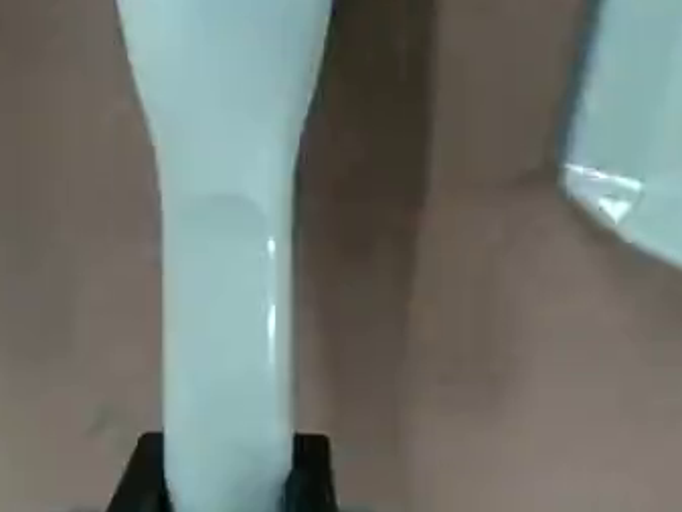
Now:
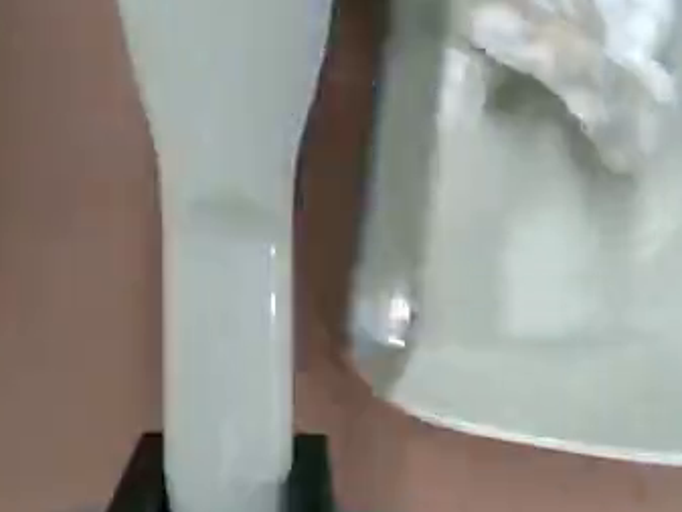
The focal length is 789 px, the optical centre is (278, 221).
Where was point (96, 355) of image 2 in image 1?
[126, 201]
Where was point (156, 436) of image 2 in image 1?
on the gripper
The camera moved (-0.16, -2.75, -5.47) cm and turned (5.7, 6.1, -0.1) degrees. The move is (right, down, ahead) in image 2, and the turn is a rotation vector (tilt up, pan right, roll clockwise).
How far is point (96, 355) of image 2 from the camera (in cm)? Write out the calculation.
Same point in image 1: (126, 201)
Lens distortion: small
Corrected for the turn = (126, 201) rotated by (-5.7, -6.1, 0.1) degrees = (36, 280)
Parallax in y = 280 - 355 = -75 px
Pixels from centre = 280 - 221 = 59 px
Depth = (focal length * move down - pixels from centre * move ahead) / parallax = (789 * (-2.75) - 59 * (-5.47)) / (-75) = (-2169.75 - (-322.73)) / (-75) = -1847.02 / (-75) = 24.6 cm
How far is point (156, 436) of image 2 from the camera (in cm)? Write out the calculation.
Same point in image 1: it moves with the camera, so can't triangulate
Depth: about 14.4 cm
